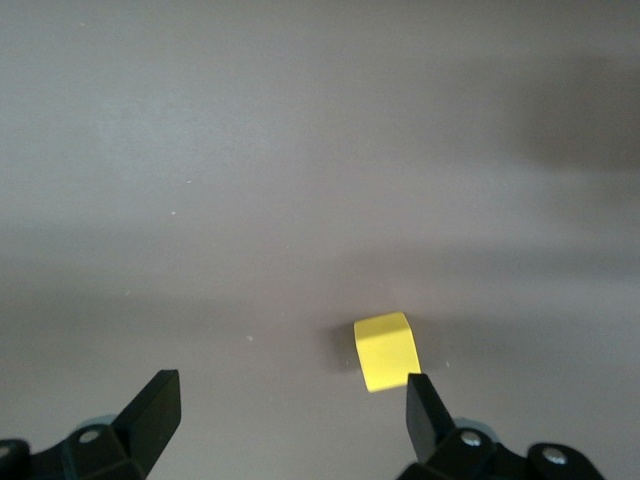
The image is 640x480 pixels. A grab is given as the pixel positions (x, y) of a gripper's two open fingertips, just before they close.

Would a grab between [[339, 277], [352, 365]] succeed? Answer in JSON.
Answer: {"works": false, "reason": "slips"}

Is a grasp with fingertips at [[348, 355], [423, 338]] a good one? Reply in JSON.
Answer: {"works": true}

